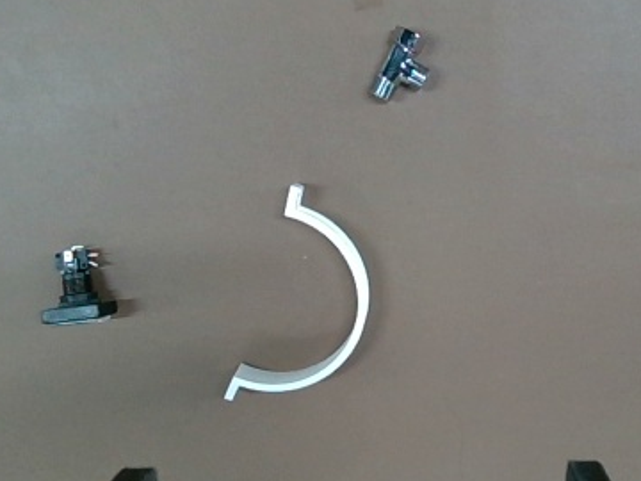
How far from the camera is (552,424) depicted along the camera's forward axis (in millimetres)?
589

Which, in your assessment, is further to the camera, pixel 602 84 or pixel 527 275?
pixel 527 275

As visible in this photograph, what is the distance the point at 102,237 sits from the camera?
61.7cm

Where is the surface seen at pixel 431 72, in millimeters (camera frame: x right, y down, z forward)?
(91, -136, 549)

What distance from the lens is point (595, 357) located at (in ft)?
1.878

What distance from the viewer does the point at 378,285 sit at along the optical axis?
589 millimetres

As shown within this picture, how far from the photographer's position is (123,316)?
2.059 feet

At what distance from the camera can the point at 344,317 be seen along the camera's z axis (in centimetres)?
59.8

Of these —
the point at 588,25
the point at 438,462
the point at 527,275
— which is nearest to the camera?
the point at 588,25

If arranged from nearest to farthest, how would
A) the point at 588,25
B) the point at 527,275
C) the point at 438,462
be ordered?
the point at 588,25
the point at 527,275
the point at 438,462

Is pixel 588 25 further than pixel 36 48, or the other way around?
pixel 36 48

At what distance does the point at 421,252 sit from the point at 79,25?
0.336 metres

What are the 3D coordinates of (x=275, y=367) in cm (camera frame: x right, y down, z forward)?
(-3.8, 11.1, 61.6)

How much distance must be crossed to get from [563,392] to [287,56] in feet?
1.212

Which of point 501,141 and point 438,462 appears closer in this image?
point 501,141

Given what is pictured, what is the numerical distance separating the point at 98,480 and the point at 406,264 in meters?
0.346

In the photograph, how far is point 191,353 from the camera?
0.625 metres

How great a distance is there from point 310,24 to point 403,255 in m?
0.204

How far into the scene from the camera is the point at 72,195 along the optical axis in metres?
0.614

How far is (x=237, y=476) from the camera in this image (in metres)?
0.641

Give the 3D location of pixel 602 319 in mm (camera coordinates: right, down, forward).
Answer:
(241, 68, 566)

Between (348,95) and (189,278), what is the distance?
0.208 metres

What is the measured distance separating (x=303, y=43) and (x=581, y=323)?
33.0 centimetres
